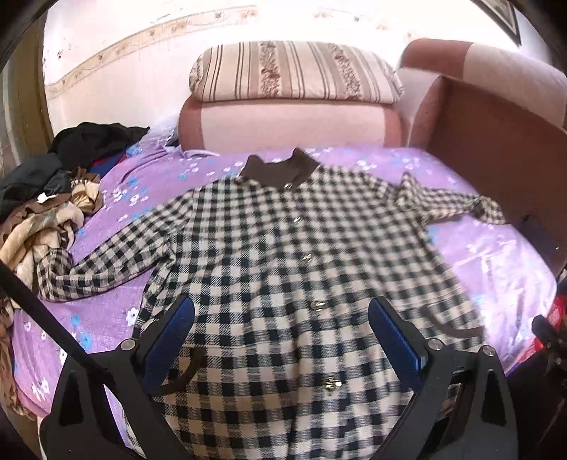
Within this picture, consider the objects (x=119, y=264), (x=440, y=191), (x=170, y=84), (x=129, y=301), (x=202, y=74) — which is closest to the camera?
(x=129, y=301)

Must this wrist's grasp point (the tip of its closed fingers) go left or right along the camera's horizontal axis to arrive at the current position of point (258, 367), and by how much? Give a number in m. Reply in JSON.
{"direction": "left", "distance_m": 0.022}

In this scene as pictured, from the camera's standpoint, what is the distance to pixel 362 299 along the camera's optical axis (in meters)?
0.230

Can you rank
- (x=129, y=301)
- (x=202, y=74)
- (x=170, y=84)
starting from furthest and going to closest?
(x=170, y=84) > (x=202, y=74) > (x=129, y=301)

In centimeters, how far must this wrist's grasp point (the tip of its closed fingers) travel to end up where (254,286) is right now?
14.0

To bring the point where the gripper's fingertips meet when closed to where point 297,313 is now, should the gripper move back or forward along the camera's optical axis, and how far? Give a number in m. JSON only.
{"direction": "forward", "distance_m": 0.092}

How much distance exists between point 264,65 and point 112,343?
2.554 feet

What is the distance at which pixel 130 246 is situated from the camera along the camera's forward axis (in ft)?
0.982

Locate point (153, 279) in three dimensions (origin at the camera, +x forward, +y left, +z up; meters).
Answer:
(0.252, 0.173, -0.059)

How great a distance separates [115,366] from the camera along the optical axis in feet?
0.162

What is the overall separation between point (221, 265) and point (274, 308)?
3.77 inches

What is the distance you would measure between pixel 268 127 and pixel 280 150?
86mm

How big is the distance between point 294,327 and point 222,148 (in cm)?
60.7

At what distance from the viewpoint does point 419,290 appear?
23.7 centimetres

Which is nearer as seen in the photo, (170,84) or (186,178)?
(186,178)

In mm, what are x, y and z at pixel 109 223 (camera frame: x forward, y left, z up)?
(364, 375, 27)

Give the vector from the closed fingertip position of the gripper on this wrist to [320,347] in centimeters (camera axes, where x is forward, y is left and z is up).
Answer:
(6.0, -3.8, -7.4)

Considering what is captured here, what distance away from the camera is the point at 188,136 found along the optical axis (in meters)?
0.617

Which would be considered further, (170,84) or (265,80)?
(170,84)

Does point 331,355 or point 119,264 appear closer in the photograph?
point 331,355

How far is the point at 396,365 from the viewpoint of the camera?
0.074 metres

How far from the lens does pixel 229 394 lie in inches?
6.22

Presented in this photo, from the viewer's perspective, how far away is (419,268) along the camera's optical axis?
0.269m

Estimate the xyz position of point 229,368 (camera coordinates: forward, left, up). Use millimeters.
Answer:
(180, 51, -129)

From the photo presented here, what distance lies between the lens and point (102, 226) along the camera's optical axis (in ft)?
1.169

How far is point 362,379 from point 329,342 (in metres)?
0.053

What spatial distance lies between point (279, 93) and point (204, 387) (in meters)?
0.706
